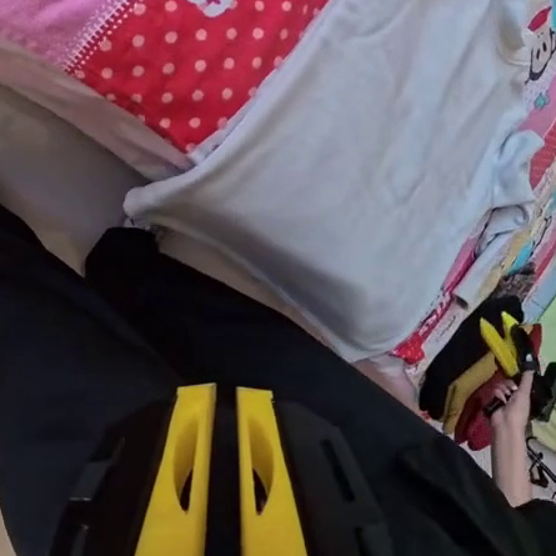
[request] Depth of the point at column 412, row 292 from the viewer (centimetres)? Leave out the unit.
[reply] 51.1
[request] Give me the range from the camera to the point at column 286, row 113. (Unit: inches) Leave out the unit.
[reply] 10.4
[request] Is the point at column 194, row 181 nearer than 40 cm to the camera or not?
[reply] yes
